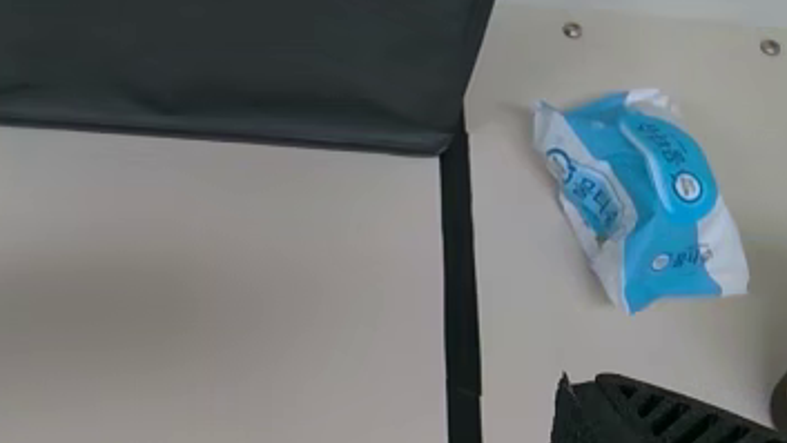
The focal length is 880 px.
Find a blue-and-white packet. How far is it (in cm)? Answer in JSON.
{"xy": [643, 203], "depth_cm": 46.5}
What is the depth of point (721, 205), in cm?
47.0
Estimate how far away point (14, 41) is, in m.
0.473
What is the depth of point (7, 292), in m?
0.478
